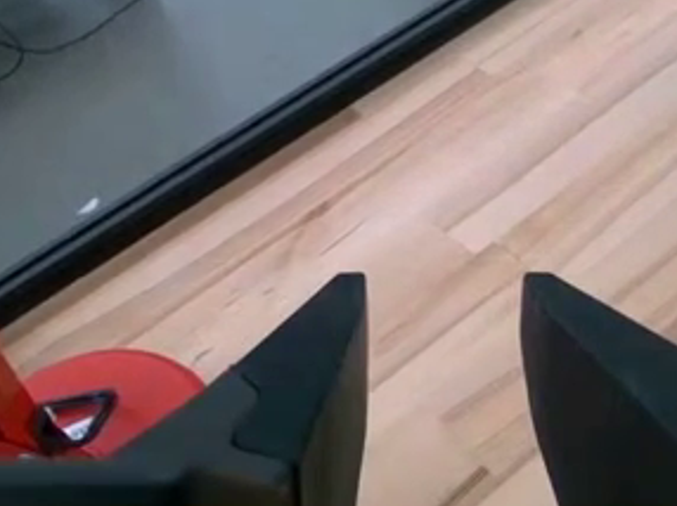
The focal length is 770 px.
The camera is 295 millimetres above the table.
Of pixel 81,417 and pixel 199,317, pixel 199,317 is lower.
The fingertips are 206 millimetres off the table.
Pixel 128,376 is 24 millimetres above the table.
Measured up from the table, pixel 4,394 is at 107 millimetres.
